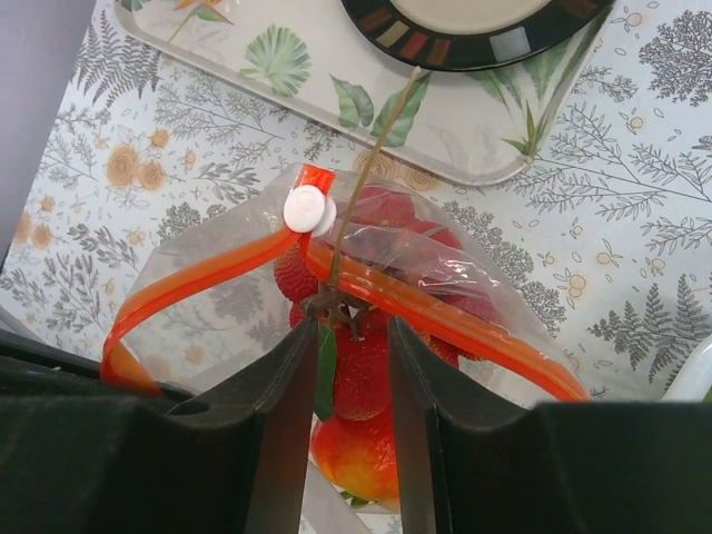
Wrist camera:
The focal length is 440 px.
Depth to the point at 560,58, please. Use centimetres. Roughly is fine.
31 cm
What's the camera depth reading for the point at 504,243? Use centimetres. Roughly is fine.
33 cm
Am I right that the point at 359,290 is closer to the camera than the point at 581,121, or not? (Y/N)
Y
i need the depth for the point at 319,67
Use centimetres. Roughly is fine.
38 cm
quick check: the point at 168,114 or the point at 231,273 closer to cam?
the point at 231,273
